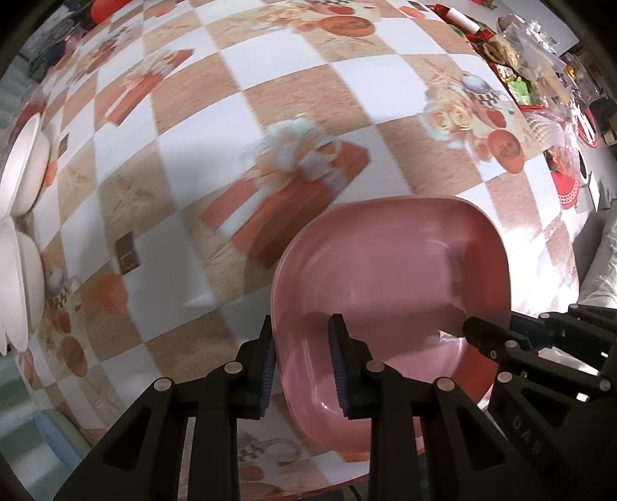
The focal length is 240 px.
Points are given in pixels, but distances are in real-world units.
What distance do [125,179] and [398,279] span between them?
196 mm

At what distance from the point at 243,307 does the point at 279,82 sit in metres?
0.15

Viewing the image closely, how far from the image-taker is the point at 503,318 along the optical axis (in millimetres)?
102

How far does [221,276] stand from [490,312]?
0.17 meters

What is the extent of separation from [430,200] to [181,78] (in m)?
0.20

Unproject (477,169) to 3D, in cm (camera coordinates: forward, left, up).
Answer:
(12.7, -12.6, 6.6)

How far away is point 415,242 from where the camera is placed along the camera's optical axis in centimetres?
12.4

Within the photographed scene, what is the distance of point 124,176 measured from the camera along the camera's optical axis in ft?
0.42

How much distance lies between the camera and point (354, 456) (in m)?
0.13

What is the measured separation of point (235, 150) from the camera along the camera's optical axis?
0.13 m

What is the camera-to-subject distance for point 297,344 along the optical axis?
12.1 cm

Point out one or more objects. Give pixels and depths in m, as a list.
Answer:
- pink squarish bowl (390, 270): 0.126 m
- tablecloth (270, 96): 0.128 m

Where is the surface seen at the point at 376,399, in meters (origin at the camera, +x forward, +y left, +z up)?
(0.065, -0.024, -0.045)

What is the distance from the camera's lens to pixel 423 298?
0.13m

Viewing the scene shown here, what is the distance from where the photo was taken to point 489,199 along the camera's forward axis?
0.417 feet
